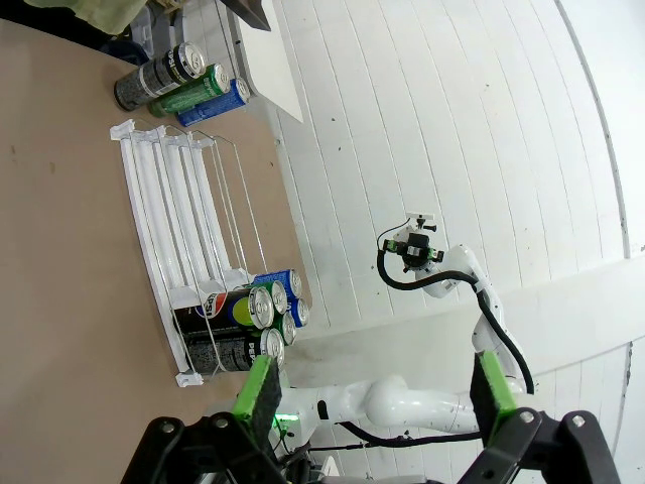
The camera sees pixel (x=423, y=328) at a depth of 1.97 meters.
Between pixel (x=353, y=450) and pixel (x=573, y=156), the lens is nearest to pixel (x=573, y=156).
In camera coordinates, pixel (x=574, y=164) has a depth of 1.70 meters.
Pixel (x=111, y=402) has a depth from the camera of 0.35 meters.
